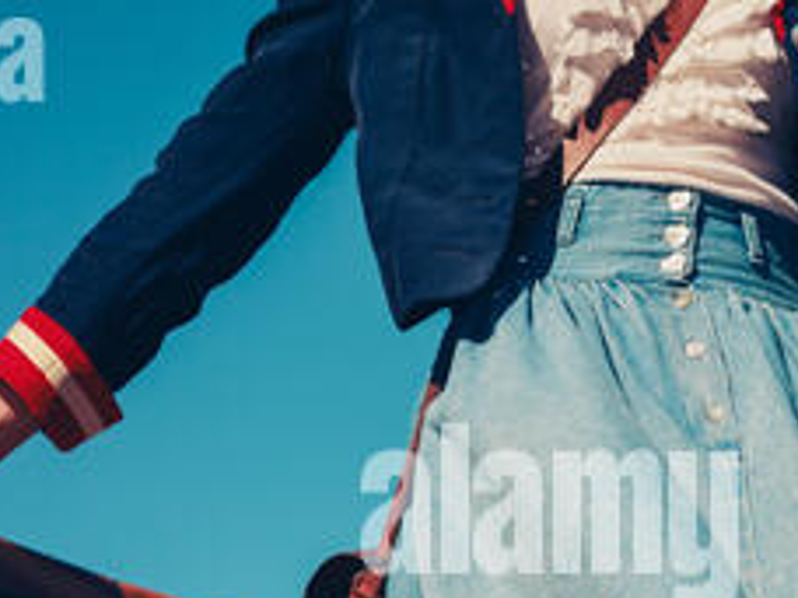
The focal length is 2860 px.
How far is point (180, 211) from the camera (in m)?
2.404
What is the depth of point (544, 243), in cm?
236.6
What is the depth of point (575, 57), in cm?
240.2
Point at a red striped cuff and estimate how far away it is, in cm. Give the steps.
Position in the image: (54, 379)
Edge pixels: (12, 330), (99, 431)
Size in pixels = sqrt((99 - 12)^2 + (431 - 330)^2) = 133 px
Real size: about 11.3 cm
Depth = focal length * real size / size in pixels = 2860 * 11.3 / 133 = 243.0 cm
